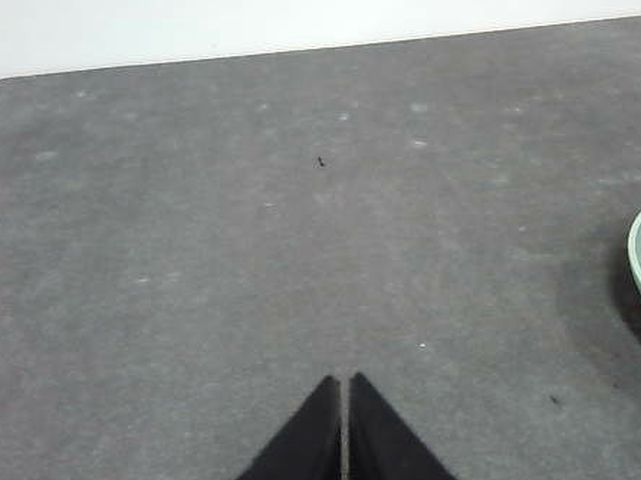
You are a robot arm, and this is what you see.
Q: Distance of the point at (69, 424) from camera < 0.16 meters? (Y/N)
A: N.
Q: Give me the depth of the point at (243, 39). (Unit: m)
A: Close to 0.688 meters.
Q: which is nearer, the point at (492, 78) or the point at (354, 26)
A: The point at (492, 78).
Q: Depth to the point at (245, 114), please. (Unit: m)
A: That's 0.560 meters.
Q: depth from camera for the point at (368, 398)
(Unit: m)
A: It's 0.110 meters away.
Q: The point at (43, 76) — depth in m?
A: It's 0.675 meters away.
